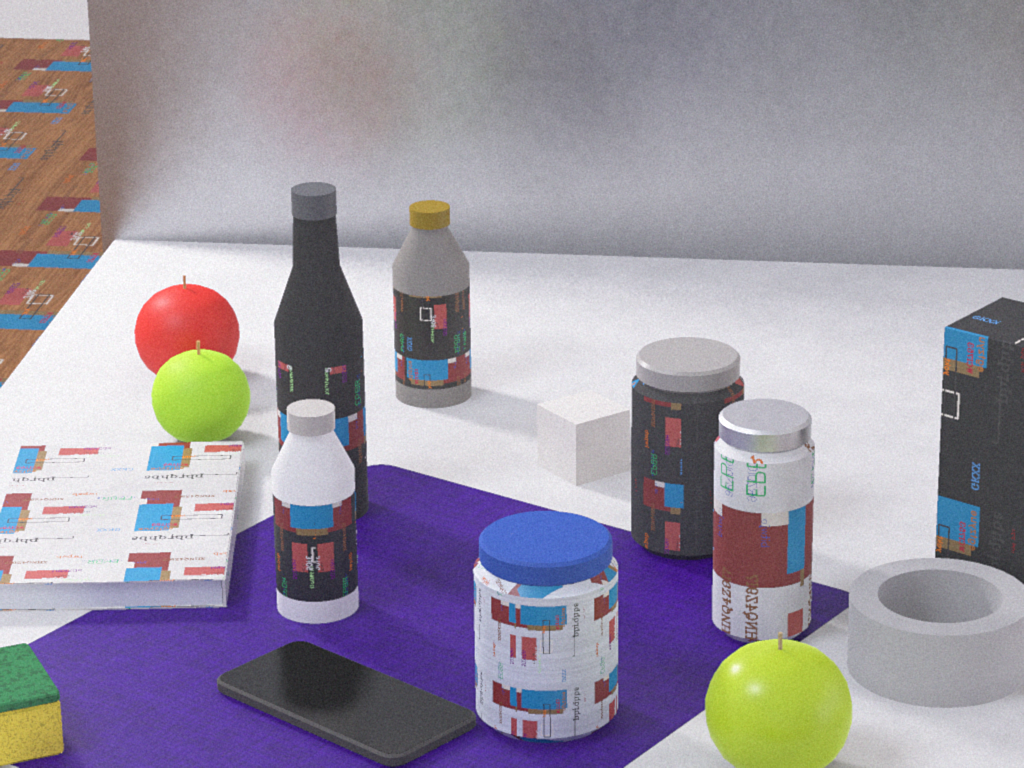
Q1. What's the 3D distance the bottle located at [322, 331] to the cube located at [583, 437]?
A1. around 0.7 ft

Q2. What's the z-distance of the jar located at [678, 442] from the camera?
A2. around 6.8 ft

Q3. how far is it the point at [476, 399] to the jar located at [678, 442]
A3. around 1.1 ft

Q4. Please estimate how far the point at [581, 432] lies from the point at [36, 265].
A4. around 10.6 ft

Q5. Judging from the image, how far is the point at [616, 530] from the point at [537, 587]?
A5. around 1.1 ft

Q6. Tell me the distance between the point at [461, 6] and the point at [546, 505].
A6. around 1.9 ft

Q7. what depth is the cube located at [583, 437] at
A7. around 7.2 ft

